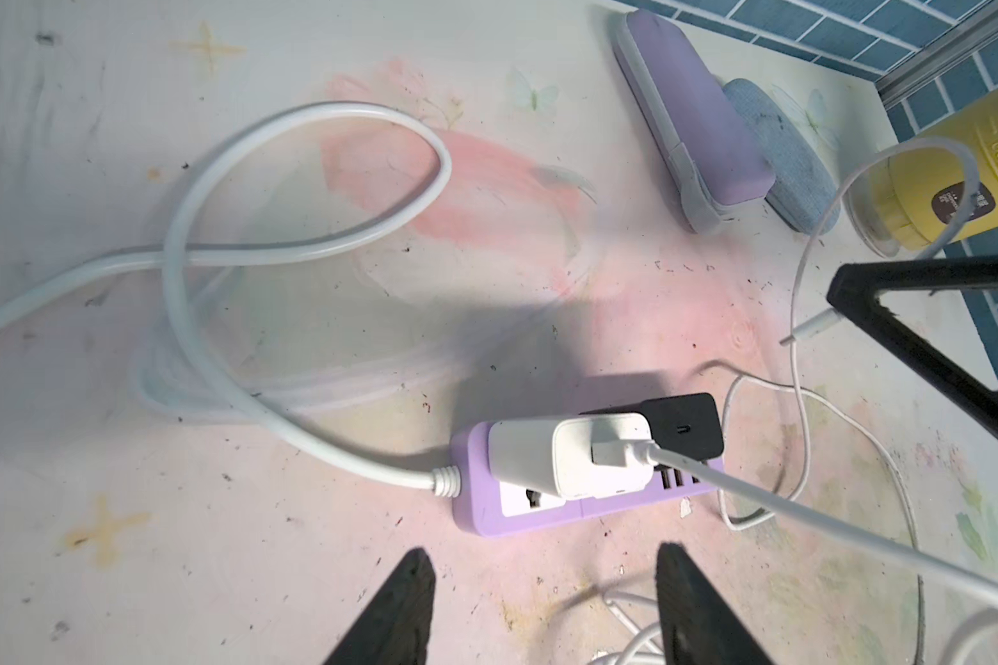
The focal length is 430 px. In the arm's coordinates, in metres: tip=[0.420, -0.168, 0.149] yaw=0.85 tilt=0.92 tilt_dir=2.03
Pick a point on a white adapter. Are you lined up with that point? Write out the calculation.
White adapter: pixel (541, 461)
Where the gripper would land if lowered vertically: (420, 514)
Offset right in the image ≈ 0.027 m
Offset up in the image ≈ 0.020 m
Image right, in the arm's axes = (cos(yaw), sin(yaw)) = (cos(0.85), sin(0.85)) = (0.660, 0.751)
Image up, in the arm's axes = (-sin(yaw), cos(yaw)) = (-0.751, 0.660)
Move = offset right × image right + offset up × image up = 0.027 × (0.660, 0.751) + 0.020 × (-0.751, 0.660) = (0.003, 0.033) m
Goal = tip + move = (0.420, -0.168) + (0.003, 0.033) = (0.423, -0.135) m
Distance to move = √(0.003² + 0.033²) = 0.033 m
Lined up (within 0.02 m)? 0.033 ≥ 0.02, so no
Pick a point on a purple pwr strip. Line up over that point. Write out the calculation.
Purple pwr strip: pixel (477, 503)
Where the gripper would land if lowered vertically: (420, 514)
Offset right in the image ≈ 0.018 m
Offset up in the image ≈ 0.005 m
Image right, in the arm's axes = (cos(yaw), sin(yaw)) = (cos(0.85), sin(0.85)) = (0.660, 0.751)
Image up, in the arm's axes = (-sin(yaw), cos(yaw)) = (-0.751, 0.660)
Move = offset right × image right + offset up × image up = 0.018 × (0.660, 0.751) + 0.005 × (-0.751, 0.660) = (0.008, 0.017) m
Goal = tip + move = (0.420, -0.168) + (0.008, 0.017) = (0.428, -0.151) m
Distance to move = √(0.008² + 0.017²) = 0.019 m
Lined up to begin with (within 0.02 m)? 0.019 < 0.02, so yes
